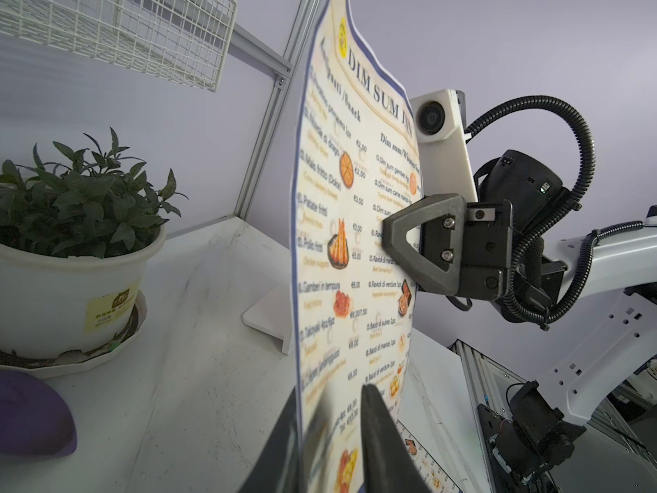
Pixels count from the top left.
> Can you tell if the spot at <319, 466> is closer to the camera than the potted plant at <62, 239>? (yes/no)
Yes
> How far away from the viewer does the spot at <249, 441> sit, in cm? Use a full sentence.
The distance from the camera to the spot at <249, 441> is 34.2 cm.
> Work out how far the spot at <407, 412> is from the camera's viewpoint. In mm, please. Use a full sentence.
From where the picture was taken, the spot at <407, 412> is about 483 mm away.
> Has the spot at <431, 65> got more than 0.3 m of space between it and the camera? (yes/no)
Yes
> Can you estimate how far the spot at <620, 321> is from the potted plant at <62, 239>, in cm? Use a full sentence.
The potted plant at <62, 239> and the spot at <620, 321> are 67.7 cm apart.
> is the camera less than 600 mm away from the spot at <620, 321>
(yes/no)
Yes
